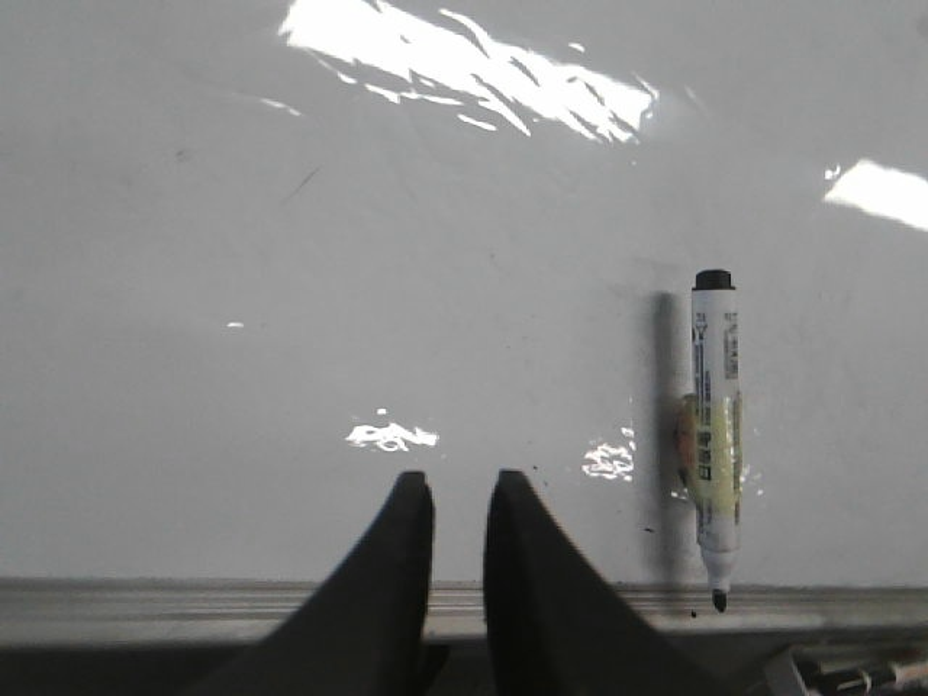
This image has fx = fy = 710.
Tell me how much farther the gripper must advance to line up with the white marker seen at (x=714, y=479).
Approximately 13.3 cm.
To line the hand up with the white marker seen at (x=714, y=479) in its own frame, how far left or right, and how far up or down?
Right 9.5 cm, down 7.9 cm.
